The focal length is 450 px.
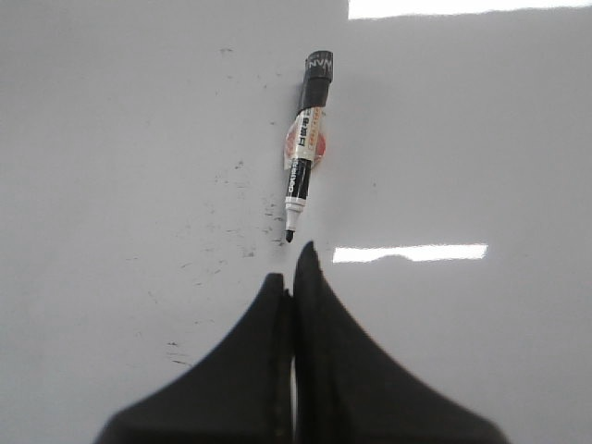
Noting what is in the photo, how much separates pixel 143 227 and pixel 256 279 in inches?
3.66

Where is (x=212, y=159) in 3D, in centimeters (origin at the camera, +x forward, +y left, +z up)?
(34.6, 6.4, 3.2)

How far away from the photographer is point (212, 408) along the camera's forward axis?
61 mm

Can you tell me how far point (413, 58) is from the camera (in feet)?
1.180

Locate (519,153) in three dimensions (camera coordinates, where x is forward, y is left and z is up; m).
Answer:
(0.342, -0.167, 0.036)

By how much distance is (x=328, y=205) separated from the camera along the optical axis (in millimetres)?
338

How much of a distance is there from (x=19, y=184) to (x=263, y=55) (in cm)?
21.1

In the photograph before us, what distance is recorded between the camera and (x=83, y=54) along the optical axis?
365 mm

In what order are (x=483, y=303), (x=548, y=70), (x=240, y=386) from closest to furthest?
(x=240, y=386), (x=483, y=303), (x=548, y=70)

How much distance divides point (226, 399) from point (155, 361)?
0.284 meters

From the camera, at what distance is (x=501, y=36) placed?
1.185 feet

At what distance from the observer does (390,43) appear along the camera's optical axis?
14.27 inches

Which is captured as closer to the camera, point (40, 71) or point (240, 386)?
point (240, 386)

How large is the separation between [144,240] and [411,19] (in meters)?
0.270

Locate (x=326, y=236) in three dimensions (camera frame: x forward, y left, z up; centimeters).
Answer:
(33.4, -2.2, -2.6)

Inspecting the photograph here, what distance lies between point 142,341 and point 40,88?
0.701 feet

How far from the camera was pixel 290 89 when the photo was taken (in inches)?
14.02

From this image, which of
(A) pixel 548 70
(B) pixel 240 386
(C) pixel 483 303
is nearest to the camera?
(B) pixel 240 386

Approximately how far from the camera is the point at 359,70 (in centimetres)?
35.9

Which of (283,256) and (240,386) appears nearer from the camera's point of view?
(240,386)

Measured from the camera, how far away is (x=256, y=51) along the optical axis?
0.363 metres

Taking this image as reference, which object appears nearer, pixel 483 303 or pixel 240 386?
pixel 240 386

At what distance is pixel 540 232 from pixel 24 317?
0.377m
